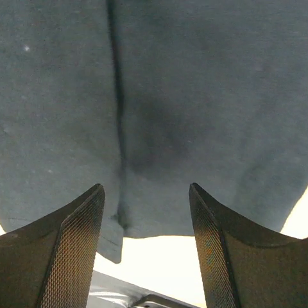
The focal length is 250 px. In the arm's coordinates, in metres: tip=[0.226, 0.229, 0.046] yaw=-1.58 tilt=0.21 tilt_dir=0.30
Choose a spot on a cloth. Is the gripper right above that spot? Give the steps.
Cloth: at (204, 96)
Where the gripper would land: (149, 162)
Offset right in the picture ≈ 0.031 m
Offset up in the picture ≈ 0.048 m
Picture right, in the arm's axes = (cos(yaw), sin(yaw)) = (cos(-1.58), sin(-1.58)) = (-0.009, -1.000)
Picture up, in the arm's axes = (-sin(yaw), cos(yaw)) = (1.000, -0.009)
Move = offset right * picture right + offset up * picture up = 0.031 * (-0.009, -1.000) + 0.048 * (1.000, -0.009) = (0.048, -0.031) m
Target = tip + move = (0.226, 0.229) + (0.048, -0.031) = (0.274, 0.198) m
Distance to move = sqrt(0.048^2 + (-0.031)^2) = 0.057 m
Lined up (within 0.02 m)? 0.057 >= 0.02, so no
